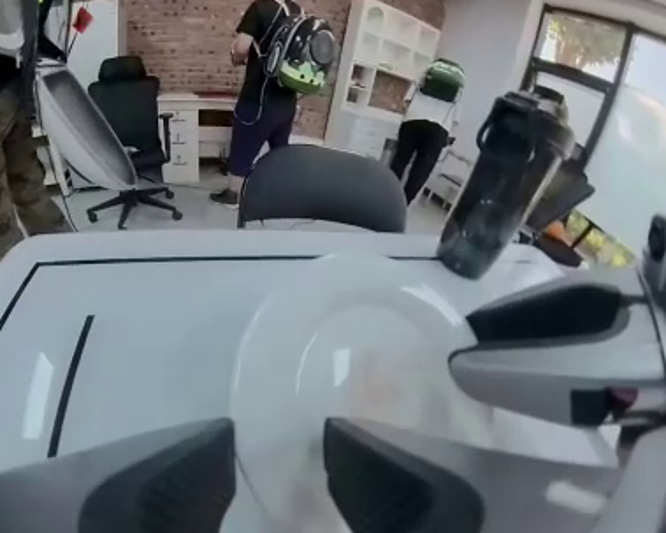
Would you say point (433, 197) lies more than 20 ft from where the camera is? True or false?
False
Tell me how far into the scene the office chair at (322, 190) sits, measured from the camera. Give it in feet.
The range from the camera to the office chair at (322, 190) is 2.1 ft.
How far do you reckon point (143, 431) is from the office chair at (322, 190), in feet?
The straight-line distance between point (143, 431) and the office chair at (322, 190) is 2.0 ft.
